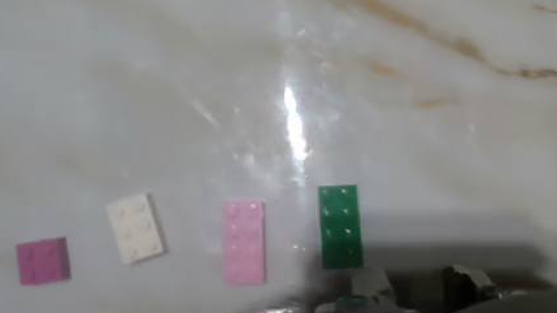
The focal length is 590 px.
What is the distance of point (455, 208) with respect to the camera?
23.8 cm

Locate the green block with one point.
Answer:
(342, 227)

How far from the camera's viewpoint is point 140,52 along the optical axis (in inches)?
9.74

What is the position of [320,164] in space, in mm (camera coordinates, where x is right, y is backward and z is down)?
(17, -241, 3)

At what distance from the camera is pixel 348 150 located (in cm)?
24.1

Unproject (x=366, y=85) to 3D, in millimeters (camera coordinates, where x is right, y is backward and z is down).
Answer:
(37, -243, -30)

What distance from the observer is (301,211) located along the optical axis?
240 millimetres

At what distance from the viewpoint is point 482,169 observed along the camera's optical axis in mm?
238

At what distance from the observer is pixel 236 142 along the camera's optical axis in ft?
0.798

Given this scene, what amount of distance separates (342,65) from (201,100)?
0.197ft

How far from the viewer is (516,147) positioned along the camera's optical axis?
0.238m

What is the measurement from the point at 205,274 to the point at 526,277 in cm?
13.0

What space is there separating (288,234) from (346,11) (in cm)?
9.6

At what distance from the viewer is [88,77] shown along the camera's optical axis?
0.247 m

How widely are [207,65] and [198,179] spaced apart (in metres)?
0.048
